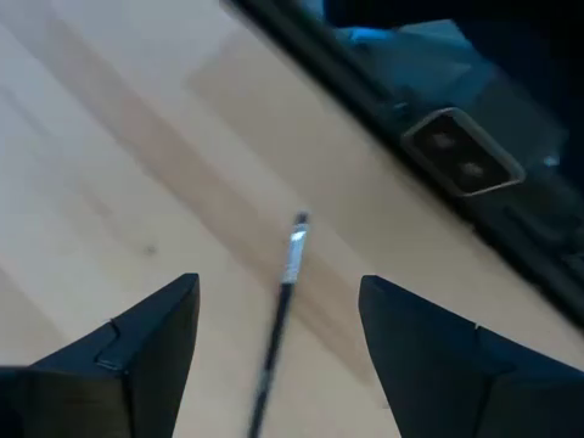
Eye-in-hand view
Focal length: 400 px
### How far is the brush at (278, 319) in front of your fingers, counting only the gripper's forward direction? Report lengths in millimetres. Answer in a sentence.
For the fingertips to be even with the brush at (278, 319), the arm must advance 77 millimetres.

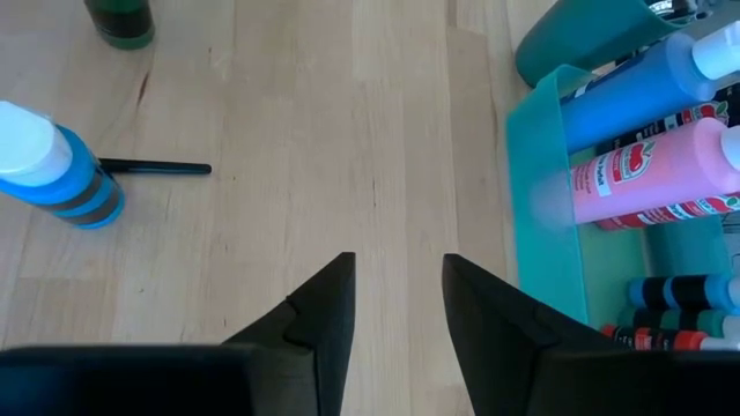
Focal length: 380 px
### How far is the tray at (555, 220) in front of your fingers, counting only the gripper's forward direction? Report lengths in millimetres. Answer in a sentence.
For the fingertips to be even with the tray at (555, 220), the arm must advance 169 millimetres.

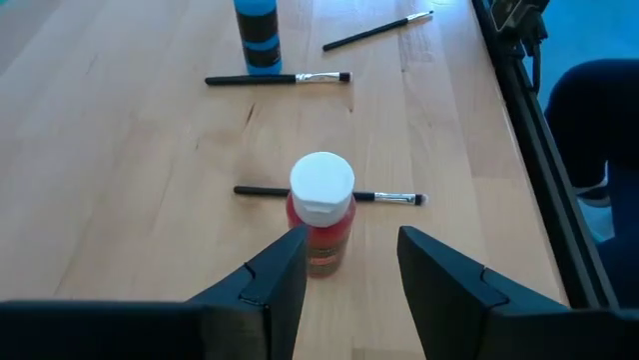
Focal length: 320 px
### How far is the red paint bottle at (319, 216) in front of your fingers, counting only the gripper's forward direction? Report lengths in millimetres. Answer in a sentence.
For the fingertips to be even with the red paint bottle at (319, 216), the arm must advance 27 millimetres.

